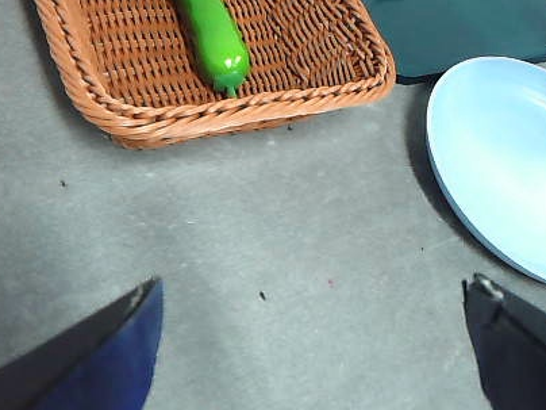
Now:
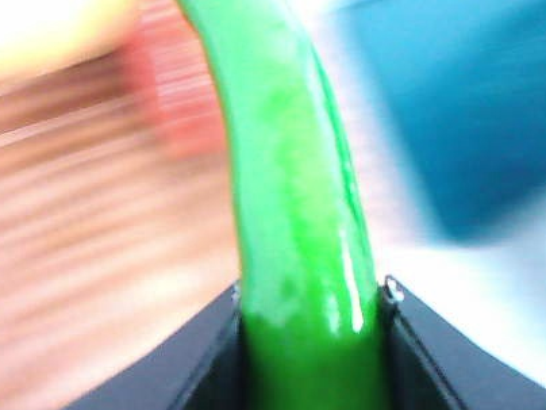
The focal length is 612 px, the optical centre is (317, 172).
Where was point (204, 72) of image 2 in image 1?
out of view
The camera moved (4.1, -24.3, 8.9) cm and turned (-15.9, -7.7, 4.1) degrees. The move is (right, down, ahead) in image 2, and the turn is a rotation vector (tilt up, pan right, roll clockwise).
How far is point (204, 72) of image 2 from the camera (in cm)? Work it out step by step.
Match in image 1: out of view, so can't triangulate
Depth ≈ 30.0 cm
